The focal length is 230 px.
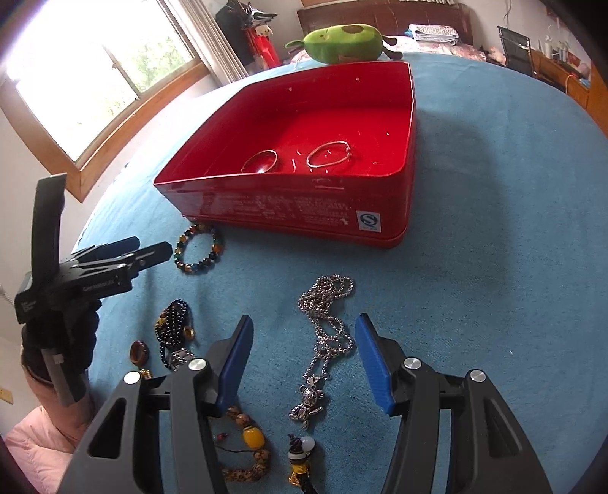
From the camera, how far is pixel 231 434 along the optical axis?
0.130 metres

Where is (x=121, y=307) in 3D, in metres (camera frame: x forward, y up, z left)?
(0.235, -0.064, 0.241)

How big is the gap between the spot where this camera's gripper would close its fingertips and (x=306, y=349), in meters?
0.029

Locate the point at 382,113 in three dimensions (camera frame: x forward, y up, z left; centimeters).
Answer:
(24.6, 18.8, -10.1)

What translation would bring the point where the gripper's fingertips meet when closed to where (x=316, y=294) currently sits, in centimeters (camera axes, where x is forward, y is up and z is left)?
(3.0, 1.3, -0.8)

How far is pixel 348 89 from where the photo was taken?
25.0 cm

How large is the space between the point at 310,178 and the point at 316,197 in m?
0.016

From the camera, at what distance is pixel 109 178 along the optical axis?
1.005 metres

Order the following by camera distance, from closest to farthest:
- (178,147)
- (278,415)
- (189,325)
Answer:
(278,415)
(189,325)
(178,147)

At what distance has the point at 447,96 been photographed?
23.1 cm

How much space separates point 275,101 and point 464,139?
27.5 centimetres

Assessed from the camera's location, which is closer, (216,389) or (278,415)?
(216,389)

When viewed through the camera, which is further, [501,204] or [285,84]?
[285,84]

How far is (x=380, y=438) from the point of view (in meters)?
0.104

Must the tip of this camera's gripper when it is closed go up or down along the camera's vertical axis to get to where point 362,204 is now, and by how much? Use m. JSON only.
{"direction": "up", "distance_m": 0.068}

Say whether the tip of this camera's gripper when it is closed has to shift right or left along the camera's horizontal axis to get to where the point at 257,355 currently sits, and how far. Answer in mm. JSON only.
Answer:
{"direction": "left", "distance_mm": 34}

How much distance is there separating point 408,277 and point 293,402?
0.113 m

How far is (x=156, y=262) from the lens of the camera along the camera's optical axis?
181 mm

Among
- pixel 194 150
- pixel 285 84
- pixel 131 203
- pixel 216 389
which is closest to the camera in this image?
pixel 216 389

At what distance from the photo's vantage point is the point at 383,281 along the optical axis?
152mm

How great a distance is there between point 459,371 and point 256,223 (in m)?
0.189

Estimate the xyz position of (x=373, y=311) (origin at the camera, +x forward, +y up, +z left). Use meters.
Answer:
(0.145, -0.034, -0.046)

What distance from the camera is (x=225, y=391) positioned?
6.8cm

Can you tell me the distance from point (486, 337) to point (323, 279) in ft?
0.401

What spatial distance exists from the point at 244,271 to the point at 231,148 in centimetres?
21.0

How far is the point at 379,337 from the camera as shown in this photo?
93mm

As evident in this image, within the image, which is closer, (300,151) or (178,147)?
(300,151)
